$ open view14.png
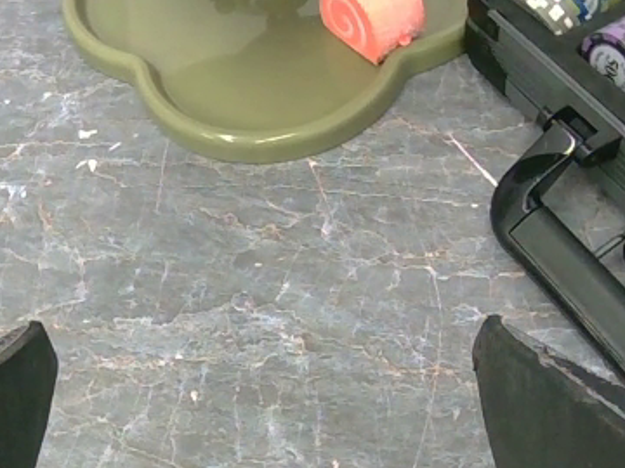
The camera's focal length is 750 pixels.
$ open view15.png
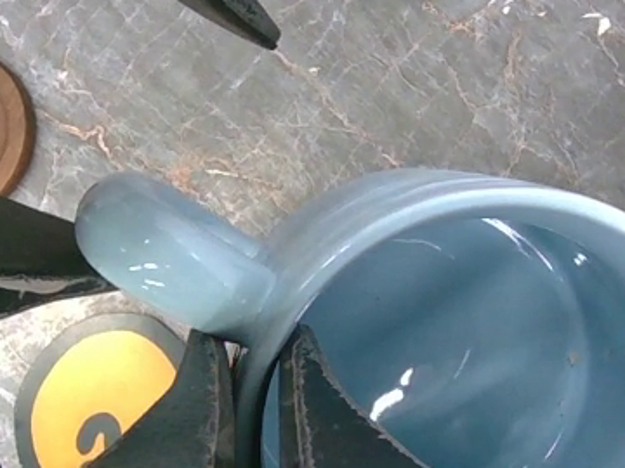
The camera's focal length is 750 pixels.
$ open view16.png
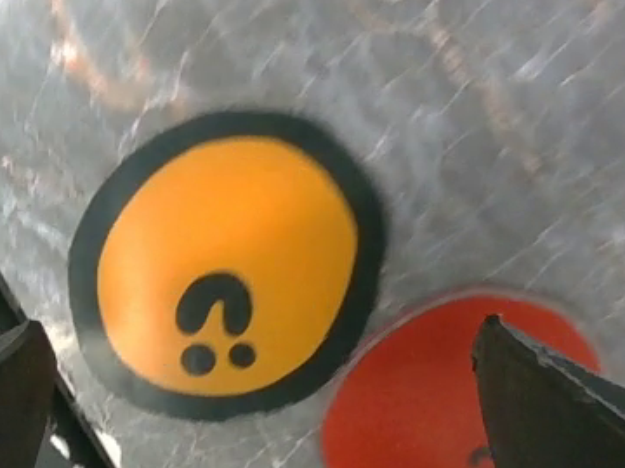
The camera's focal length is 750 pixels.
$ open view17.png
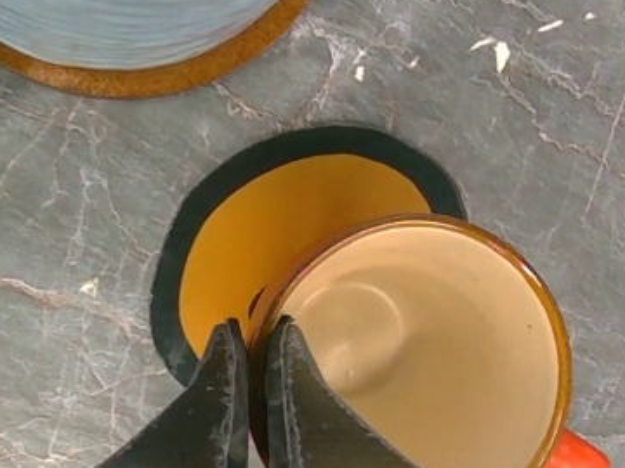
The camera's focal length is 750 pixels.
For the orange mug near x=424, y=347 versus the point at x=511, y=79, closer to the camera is the orange mug near x=424, y=347.
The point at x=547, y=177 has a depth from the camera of 0.221m.
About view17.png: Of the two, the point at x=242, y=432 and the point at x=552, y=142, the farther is the point at x=552, y=142.
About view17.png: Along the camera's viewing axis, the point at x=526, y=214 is 0.221m out.
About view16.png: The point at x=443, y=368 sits 0.217m from the camera.
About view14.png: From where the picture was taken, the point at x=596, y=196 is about 0.379m away.
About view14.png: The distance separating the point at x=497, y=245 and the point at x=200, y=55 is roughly 0.214m.
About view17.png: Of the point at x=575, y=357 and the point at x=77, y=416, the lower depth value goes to the point at x=77, y=416.
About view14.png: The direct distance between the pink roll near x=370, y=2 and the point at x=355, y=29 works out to 0.025m.
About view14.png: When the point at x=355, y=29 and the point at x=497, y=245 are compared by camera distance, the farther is the point at x=355, y=29.
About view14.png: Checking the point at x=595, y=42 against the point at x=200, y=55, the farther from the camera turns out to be the point at x=200, y=55.
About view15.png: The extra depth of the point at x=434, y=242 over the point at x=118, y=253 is 0.045m.
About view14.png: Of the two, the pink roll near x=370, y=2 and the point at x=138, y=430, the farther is the pink roll near x=370, y=2.
